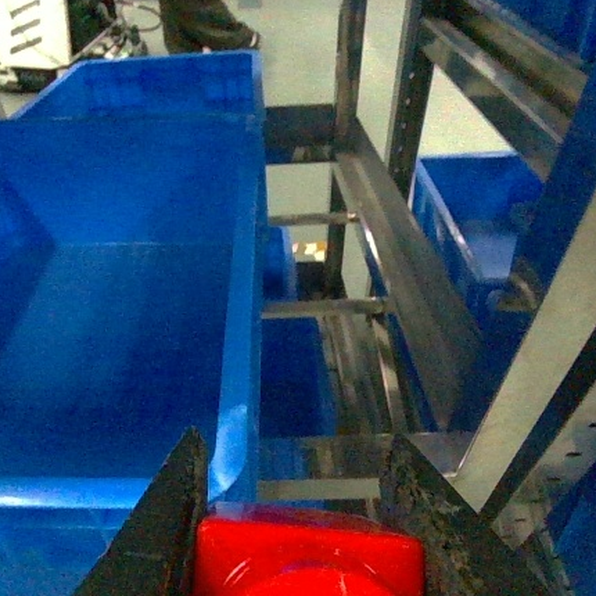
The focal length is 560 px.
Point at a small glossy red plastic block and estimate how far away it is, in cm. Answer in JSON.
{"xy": [255, 550], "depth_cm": 7.3}
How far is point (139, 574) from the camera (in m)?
0.065
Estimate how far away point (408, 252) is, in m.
0.649
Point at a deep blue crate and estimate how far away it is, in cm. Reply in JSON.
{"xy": [13, 333], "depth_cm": 56.4}
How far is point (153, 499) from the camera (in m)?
0.076
